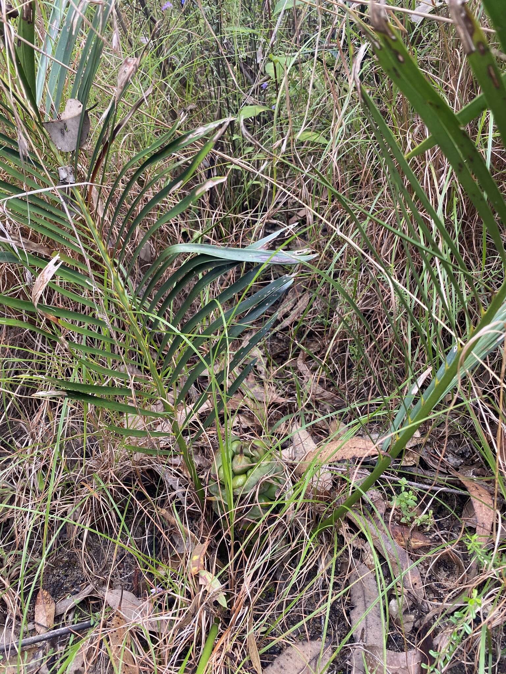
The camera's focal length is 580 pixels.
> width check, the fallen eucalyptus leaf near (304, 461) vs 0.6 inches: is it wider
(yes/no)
yes
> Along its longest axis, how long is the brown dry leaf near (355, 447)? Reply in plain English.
Along its longest axis, the brown dry leaf near (355, 447) measures 5.1 inches.
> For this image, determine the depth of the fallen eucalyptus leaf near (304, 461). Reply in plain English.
The range from the camera to the fallen eucalyptus leaf near (304, 461) is 25.7 inches.
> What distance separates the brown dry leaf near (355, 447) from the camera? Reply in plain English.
In this image, the depth of the brown dry leaf near (355, 447) is roughly 26.4 inches.
